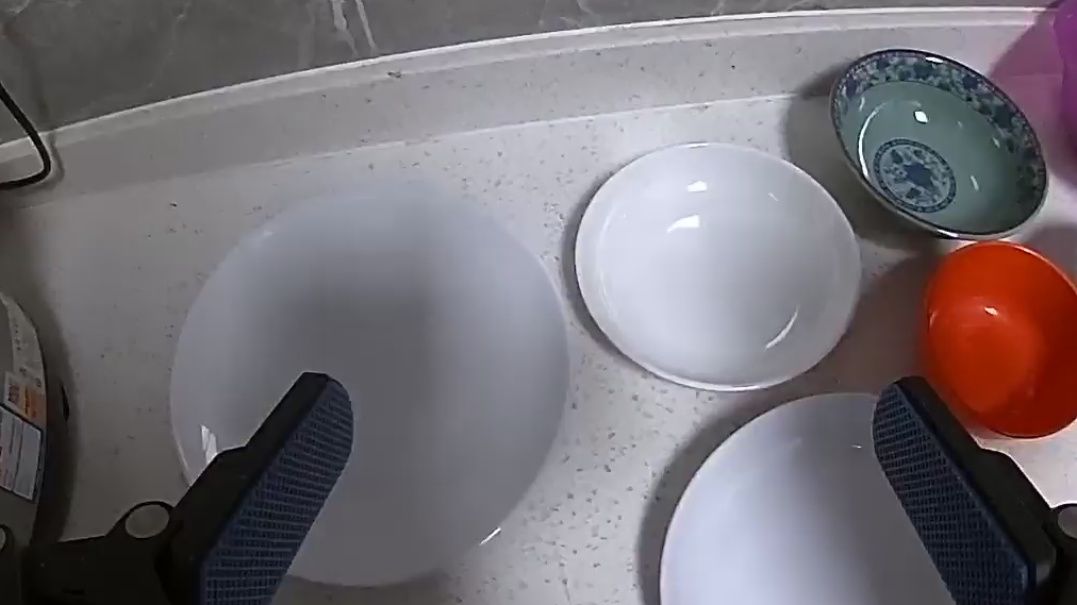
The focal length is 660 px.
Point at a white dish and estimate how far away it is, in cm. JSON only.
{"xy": [717, 262], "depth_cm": 35.1}
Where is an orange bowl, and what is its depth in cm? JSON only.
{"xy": [1007, 339], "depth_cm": 32.1}
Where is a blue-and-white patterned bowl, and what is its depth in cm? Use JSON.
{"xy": [925, 128], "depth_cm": 39.0}
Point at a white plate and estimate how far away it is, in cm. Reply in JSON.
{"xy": [398, 290], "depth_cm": 33.0}
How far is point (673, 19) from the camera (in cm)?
36.2
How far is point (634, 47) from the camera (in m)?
0.359
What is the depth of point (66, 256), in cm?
31.9
